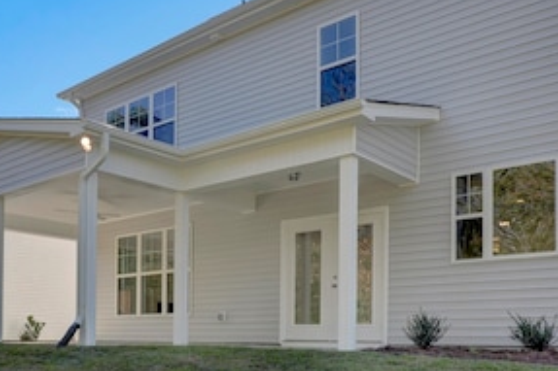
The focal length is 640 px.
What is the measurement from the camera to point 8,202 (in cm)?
1076

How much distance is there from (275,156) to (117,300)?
6322 mm

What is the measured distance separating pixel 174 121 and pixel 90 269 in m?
5.21

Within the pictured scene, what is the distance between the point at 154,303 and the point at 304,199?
4.17 metres

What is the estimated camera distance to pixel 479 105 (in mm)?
9297

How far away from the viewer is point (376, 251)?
9779 mm

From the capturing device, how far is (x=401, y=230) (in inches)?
380

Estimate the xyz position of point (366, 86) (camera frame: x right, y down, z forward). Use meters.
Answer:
(1.31, -1.53, 10.45)

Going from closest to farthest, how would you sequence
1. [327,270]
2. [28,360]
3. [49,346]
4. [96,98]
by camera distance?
[28,360] < [49,346] < [327,270] < [96,98]

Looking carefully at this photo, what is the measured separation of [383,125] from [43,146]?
4.94 meters

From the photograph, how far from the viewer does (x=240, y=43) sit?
12213 mm

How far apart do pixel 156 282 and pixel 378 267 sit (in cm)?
505

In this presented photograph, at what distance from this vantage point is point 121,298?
13406 mm

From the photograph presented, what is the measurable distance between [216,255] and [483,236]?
4.91 metres

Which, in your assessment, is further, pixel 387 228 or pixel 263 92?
pixel 263 92

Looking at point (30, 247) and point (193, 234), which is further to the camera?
point (30, 247)

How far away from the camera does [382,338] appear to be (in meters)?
9.50

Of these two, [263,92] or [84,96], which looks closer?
[263,92]

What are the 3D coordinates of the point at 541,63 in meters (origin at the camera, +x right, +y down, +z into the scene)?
(3.29, -1.53, 8.91)

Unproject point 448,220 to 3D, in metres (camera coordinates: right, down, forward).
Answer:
(2.29, 0.51, 9.27)

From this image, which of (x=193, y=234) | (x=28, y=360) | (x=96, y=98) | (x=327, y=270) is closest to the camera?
(x=28, y=360)

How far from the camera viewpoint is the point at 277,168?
8.97 meters

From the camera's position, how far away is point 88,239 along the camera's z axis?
8.55m
